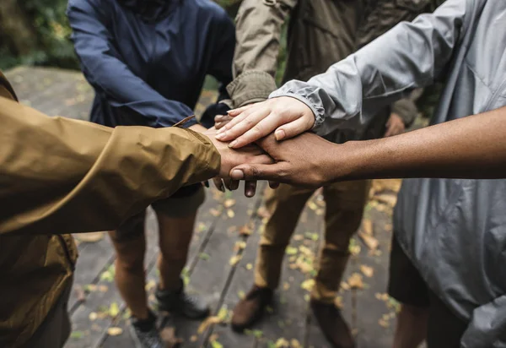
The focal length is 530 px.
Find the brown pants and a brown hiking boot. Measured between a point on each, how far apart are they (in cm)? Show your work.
Brown pants: pixel (334, 233), depth: about 196.9 cm
Brown hiking boot: pixel (250, 308), depth: about 212.0 cm
Difference across the image: about 44.6 cm
Depth difference = 212.0 - 196.9 = 15.1 cm
Straight-line distance = sqrt(difference across the image^2 + depth difference^2) = sqrt(44.6^2 + 15.1^2) = 47.1 cm
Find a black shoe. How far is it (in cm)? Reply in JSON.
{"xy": [181, 303], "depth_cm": 210.8}
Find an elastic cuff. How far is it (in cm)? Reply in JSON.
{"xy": [250, 88], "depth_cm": 154.8}
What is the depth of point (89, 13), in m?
1.561
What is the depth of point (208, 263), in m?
2.388
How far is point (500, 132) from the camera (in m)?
1.217
